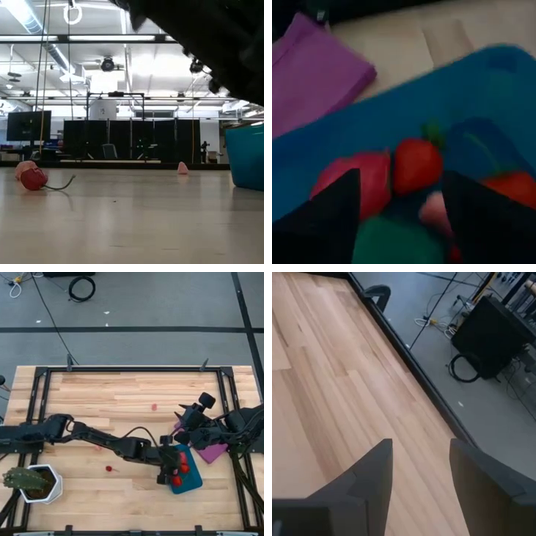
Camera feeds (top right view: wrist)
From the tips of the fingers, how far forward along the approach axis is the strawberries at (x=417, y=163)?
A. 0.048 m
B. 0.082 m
A.
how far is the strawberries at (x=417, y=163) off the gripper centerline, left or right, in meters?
Right 0.014 m
